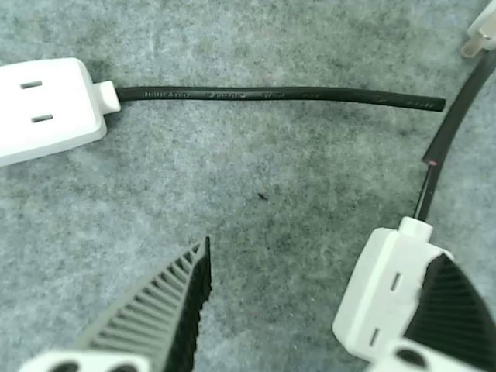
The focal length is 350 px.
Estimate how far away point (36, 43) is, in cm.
14.0
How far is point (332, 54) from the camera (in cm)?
15.3
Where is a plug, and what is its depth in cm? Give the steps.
Location: (54, 108)
Edge pixels: (45, 60), (63, 150)
Size in the image = √((63 - 45)² + (150 - 60)²) = 92 px
Real size ≈ 3.2 cm
Distance from the camera = focal length × real size / size in the image = 350 × 3.2 / 92 = 12.2 cm
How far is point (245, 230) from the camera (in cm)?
14.6
